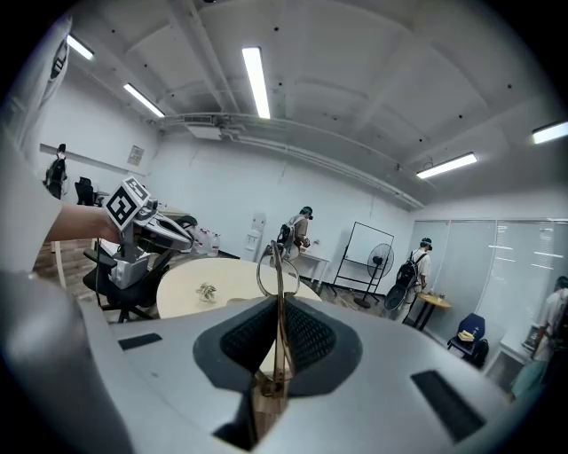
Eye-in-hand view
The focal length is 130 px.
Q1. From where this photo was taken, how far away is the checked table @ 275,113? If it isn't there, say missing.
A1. missing

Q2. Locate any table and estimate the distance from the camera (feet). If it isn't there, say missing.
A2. 191,275, 2.3 ft

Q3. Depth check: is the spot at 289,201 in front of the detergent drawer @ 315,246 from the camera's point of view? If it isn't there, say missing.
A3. missing

